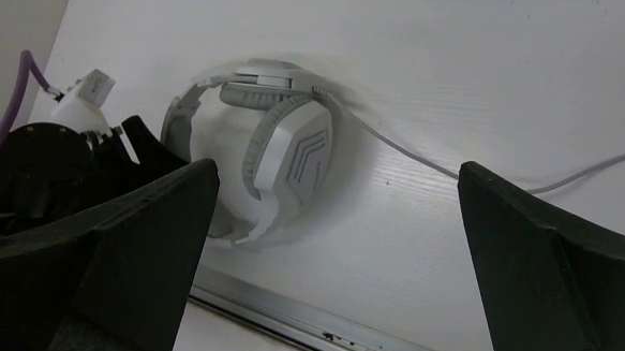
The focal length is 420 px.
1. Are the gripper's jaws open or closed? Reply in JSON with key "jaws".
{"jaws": "open"}
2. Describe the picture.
A white and grey headset with a cable lies on a white surface, seen between two dark gripper jaws, with a black device and a purple cable at the left.
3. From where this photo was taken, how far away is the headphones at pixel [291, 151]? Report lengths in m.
0.376 m
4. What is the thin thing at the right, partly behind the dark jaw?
a grey cable
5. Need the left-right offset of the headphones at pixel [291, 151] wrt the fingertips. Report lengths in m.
Left by 0.050 m
